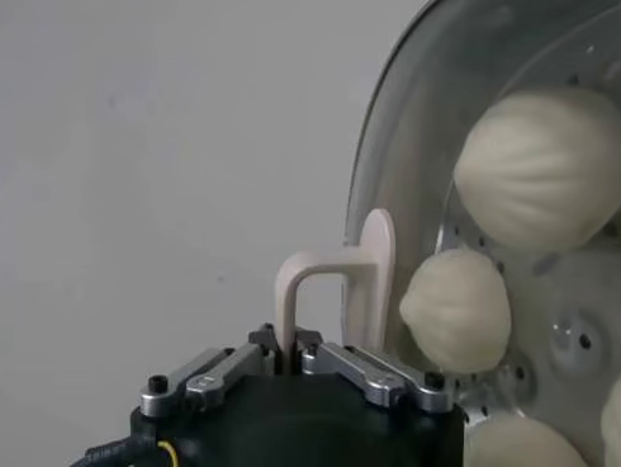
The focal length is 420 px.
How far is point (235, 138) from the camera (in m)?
0.535
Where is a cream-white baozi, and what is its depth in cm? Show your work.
Location: (455, 310)
Opposite edges: (445, 252), (465, 372)
Span in the image = sqrt((465 - 445)**2 + (372 - 252)**2) = 122 px
True span ~ 7.2 cm
Distance from the camera = focal length * true span / span in the image = 420 * 7.2 / 122 = 24.8 cm
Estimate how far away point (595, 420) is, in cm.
18.2
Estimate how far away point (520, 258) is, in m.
0.228
